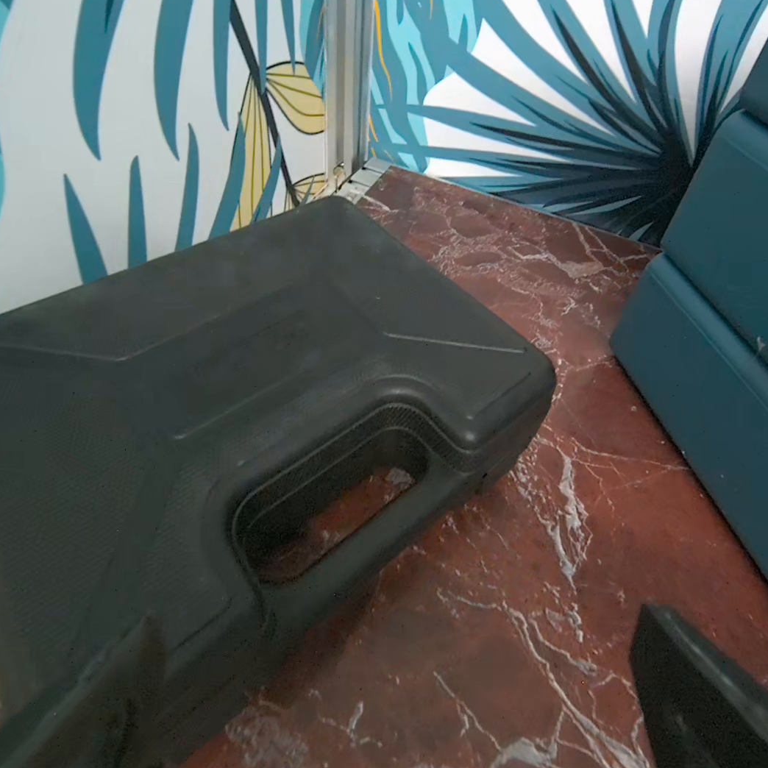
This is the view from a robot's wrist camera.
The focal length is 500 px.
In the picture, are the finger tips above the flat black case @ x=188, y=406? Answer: No.
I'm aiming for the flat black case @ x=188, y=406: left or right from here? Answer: Pretty sure it's left.
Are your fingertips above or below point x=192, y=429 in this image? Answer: The fingertips appear below point x=192, y=429 in the image.
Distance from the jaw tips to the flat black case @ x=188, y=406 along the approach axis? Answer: Estimated 107 millimetres.
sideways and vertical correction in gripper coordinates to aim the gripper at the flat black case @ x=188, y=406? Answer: It's 85 millimetres left and 23 millimetres down in the gripper's frame.
